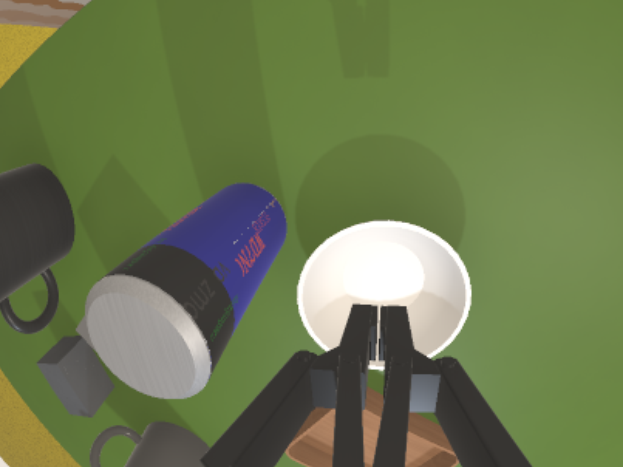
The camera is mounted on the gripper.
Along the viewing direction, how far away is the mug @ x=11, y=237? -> 8.1 inches
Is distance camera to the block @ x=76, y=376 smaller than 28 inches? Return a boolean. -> True
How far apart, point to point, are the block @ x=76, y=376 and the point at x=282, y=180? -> 10.3 inches
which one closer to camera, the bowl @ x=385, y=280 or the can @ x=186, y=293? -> The can
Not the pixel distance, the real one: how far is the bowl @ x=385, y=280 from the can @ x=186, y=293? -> 5.8 inches
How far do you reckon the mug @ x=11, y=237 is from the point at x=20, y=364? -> 10.8 inches
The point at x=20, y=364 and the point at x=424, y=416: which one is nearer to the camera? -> The point at x=424, y=416
